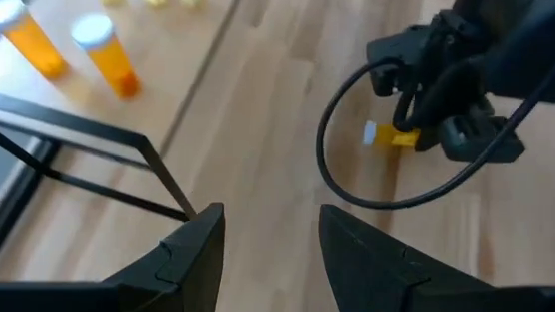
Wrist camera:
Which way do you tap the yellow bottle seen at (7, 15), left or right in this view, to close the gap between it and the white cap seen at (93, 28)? Right.
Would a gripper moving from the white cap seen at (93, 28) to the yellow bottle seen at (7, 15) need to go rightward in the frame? No.
